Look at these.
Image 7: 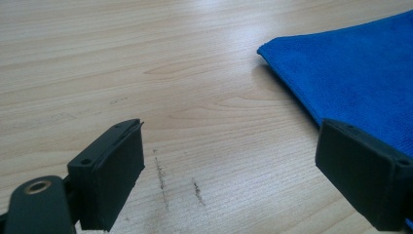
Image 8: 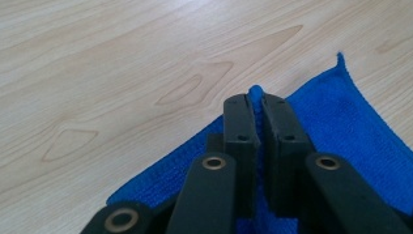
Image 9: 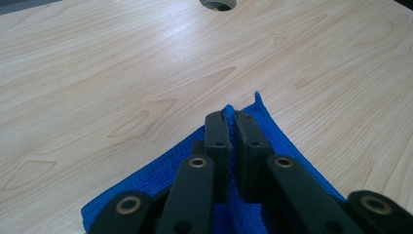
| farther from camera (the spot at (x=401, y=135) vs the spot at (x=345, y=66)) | The spot at (x=345, y=66). |
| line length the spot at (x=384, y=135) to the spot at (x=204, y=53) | 186 mm. |
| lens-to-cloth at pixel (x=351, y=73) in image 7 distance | 213 mm. |
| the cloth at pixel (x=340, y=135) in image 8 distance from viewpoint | 170 mm. |
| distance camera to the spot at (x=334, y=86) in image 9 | 216 mm. |
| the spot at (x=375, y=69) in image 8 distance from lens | 205 mm. |
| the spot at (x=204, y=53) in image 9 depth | 219 mm. |
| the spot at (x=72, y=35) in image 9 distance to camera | 213 mm. |
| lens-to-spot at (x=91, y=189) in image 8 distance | 156 mm. |
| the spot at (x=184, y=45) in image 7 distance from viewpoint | 224 mm. |
